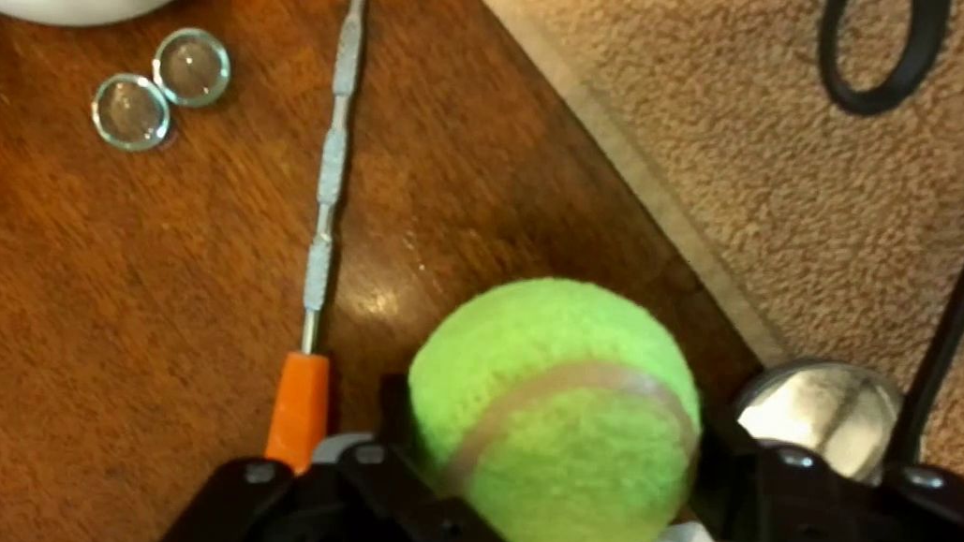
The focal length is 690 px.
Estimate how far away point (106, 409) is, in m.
0.19
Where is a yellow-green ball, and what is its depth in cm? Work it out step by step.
Position in the image: (575, 485)
Edge pixels: (447, 319), (679, 511)
Size in the image = √((679 − 447)² + (511 − 319)²) = 301 px
Real size ≈ 6.1 cm
Distance from the camera = focal length × real size ÷ size in the image = 690 × 6.1 ÷ 301 = 14.0 cm
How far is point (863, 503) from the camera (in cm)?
11.7
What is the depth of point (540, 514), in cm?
13.4
